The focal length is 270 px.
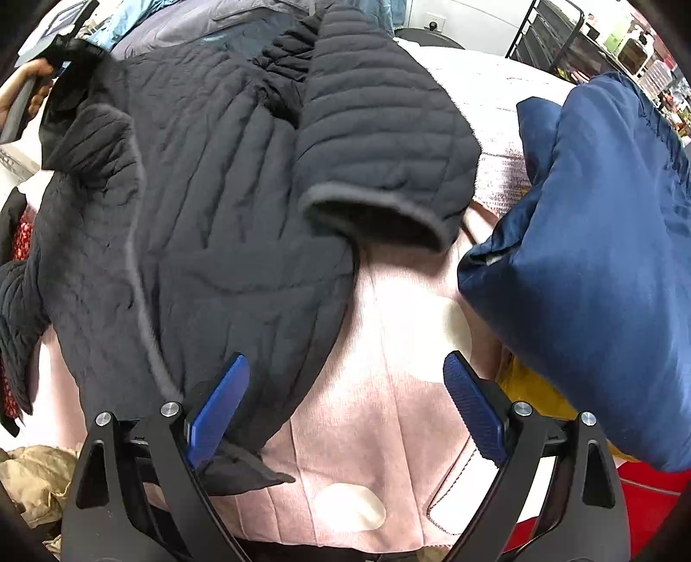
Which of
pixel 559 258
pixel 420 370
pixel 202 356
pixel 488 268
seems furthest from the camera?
pixel 420 370

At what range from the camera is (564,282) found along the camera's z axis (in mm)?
75

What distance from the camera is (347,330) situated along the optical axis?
221 mm

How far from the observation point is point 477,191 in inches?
8.79

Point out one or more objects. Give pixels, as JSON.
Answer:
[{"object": "folded navy blue garment", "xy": [605, 260]}, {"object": "black quilted jacket", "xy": [207, 208]}, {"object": "tan garment", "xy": [30, 480]}]

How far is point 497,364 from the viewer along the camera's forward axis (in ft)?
0.645

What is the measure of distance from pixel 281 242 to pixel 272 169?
6.2 cm

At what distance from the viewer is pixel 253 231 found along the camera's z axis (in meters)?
0.165

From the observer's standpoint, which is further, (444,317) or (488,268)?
(444,317)

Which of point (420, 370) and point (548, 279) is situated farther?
point (420, 370)

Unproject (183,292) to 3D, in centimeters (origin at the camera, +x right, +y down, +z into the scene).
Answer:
(-10.7, 0.5, 15.3)

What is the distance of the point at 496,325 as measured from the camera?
11.6cm

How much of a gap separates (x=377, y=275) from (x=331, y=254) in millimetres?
65

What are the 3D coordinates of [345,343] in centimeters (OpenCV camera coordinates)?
(-0.1, 4.9, 21.9)

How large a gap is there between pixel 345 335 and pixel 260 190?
132 mm

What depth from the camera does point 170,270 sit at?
0.154 meters

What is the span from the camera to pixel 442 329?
0.687 ft

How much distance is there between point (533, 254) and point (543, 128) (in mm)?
118
